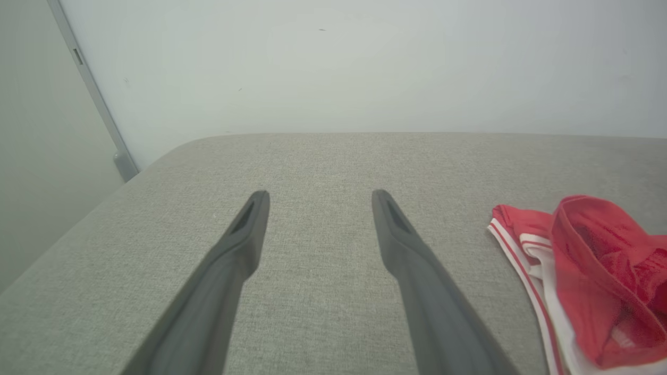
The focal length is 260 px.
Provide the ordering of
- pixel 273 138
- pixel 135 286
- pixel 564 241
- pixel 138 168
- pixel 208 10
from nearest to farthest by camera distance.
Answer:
pixel 564 241 < pixel 135 286 < pixel 273 138 < pixel 208 10 < pixel 138 168

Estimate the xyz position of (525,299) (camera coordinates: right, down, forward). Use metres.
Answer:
(0.147, 0.086, 0.196)

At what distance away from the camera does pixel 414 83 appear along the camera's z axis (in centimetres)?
57.6

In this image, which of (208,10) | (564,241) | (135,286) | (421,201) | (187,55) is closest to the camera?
(564,241)

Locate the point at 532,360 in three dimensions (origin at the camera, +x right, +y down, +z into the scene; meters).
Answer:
(0.130, 0.114, 0.166)

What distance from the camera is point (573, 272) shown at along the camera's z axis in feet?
0.554

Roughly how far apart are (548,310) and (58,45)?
99.3cm

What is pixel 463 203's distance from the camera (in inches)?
11.16

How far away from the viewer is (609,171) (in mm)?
320

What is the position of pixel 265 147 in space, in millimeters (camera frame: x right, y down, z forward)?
(-117, -69, 443)

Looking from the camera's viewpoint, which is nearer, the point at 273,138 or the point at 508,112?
the point at 273,138

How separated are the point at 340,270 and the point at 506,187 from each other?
0.222m

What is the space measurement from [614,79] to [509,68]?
0.770 ft

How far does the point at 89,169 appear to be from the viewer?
670mm

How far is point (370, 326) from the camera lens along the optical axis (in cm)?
18.9

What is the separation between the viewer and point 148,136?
0.746 metres

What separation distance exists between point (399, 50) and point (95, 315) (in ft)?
2.046

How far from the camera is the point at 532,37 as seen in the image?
50.2 cm

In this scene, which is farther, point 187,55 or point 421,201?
point 187,55

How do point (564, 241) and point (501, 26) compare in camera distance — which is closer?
point (564, 241)

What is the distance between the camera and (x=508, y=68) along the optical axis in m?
0.537

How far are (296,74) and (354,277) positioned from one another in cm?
51.9

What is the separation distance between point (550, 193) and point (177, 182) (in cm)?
47.1
